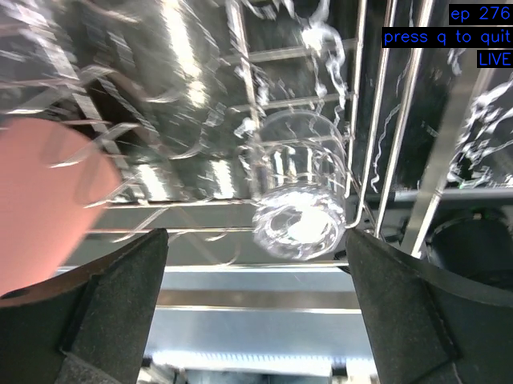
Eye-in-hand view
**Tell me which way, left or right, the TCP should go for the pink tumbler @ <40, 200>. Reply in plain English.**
Left.

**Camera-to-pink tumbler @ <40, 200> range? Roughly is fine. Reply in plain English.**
Somewhere near 8 inches.

